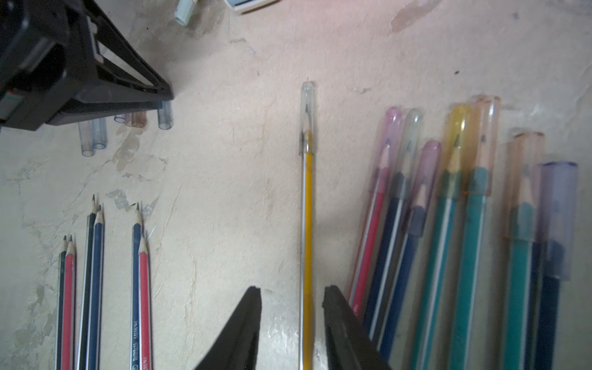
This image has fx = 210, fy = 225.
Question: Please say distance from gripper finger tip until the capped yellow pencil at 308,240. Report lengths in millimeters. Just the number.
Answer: 37

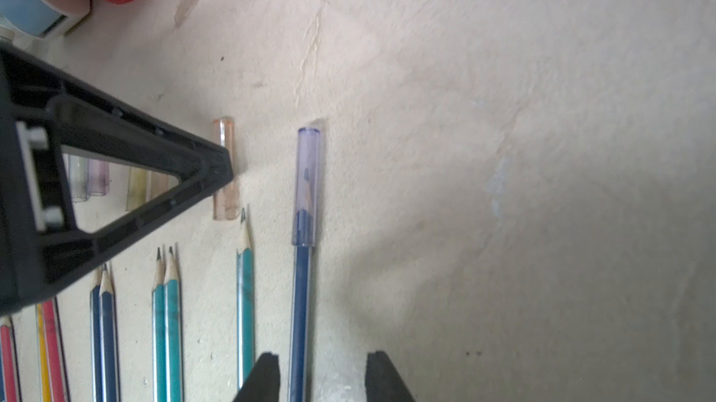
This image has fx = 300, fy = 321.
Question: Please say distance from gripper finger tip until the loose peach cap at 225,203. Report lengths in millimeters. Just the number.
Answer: 92

